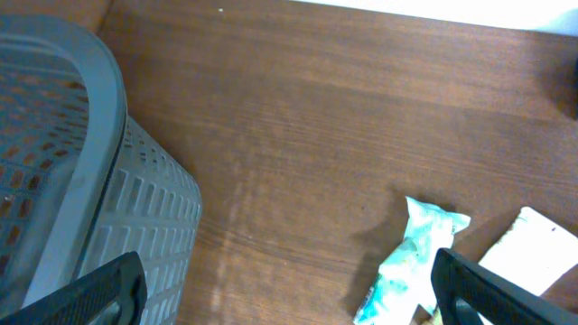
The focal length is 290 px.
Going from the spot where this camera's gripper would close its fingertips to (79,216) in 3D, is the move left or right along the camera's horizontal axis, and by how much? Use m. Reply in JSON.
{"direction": "left", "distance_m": 0.105}

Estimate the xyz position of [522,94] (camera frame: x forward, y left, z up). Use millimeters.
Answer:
(431, -344, 103)

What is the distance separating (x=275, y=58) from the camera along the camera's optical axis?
18.93 inches

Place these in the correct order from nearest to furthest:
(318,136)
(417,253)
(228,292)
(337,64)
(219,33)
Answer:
(417,253) → (228,292) → (318,136) → (337,64) → (219,33)

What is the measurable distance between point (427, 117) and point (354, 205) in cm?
17.2

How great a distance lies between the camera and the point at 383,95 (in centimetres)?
44.9

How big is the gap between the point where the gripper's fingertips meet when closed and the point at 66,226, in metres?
0.122

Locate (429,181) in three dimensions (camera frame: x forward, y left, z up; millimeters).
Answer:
(410, -195, -25)

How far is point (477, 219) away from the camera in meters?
0.391

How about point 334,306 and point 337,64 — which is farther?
point 337,64

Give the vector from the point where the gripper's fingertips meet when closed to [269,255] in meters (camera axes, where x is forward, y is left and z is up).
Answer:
(0.305, 0.028, -0.093)

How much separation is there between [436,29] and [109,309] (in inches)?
21.55

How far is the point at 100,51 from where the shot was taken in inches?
6.66

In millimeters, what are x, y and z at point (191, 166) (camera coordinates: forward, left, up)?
(443, 149, -5)

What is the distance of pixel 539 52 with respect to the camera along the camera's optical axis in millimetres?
445

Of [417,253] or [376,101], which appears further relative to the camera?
[376,101]

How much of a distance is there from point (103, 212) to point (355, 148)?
0.332 meters

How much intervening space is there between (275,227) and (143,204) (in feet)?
0.686

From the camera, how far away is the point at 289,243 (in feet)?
1.322

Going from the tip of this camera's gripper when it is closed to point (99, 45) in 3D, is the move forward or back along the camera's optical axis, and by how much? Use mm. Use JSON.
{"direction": "forward", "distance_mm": 76}

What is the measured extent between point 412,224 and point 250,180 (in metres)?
0.231

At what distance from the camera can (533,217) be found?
37.8 cm

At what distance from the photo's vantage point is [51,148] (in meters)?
0.388

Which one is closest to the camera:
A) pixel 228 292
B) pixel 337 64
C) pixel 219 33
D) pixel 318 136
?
pixel 228 292

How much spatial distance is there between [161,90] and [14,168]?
218mm

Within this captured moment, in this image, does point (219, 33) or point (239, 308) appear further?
point (219, 33)

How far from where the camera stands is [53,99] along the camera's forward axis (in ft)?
0.946
